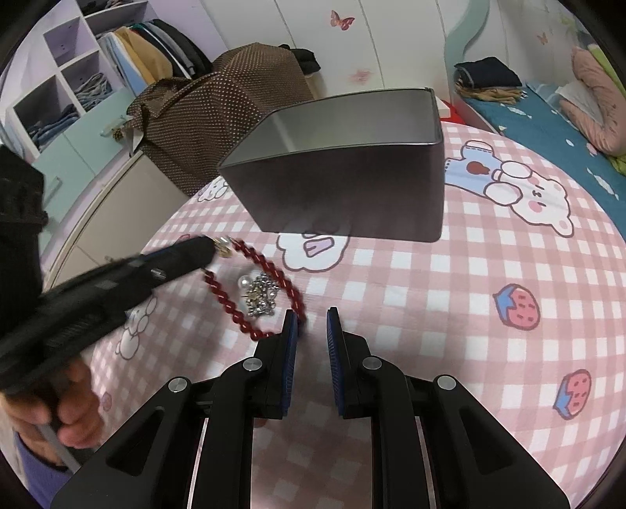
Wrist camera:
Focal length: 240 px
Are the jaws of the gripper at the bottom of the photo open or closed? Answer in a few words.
Open, with a gap
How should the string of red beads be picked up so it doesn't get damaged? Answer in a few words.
Grip gently, without pulling hard
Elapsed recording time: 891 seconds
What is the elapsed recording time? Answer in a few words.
891 seconds
Are the camera and the grey metal box at <352, 192> more than 23 centimetres apart? Yes or no?
no
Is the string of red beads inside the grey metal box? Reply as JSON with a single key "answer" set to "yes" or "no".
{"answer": "no"}
